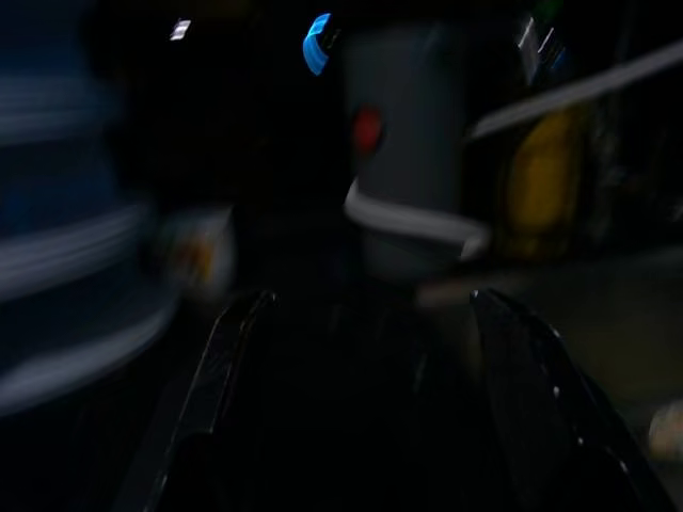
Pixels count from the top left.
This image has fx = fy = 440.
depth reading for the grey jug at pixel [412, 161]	40.6cm.
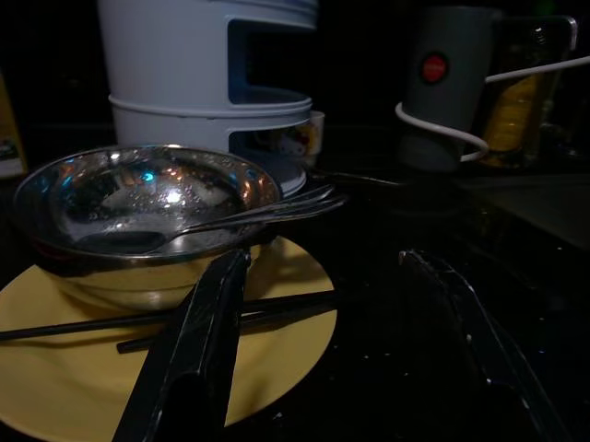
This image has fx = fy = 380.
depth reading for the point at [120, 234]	25.7cm.
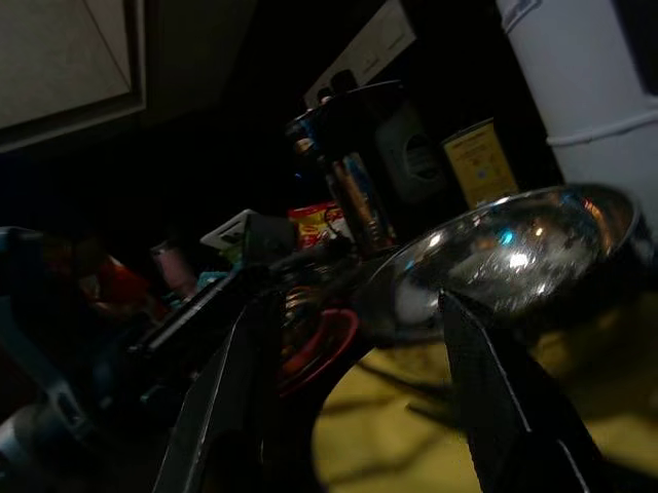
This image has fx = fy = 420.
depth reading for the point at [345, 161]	53.4cm.
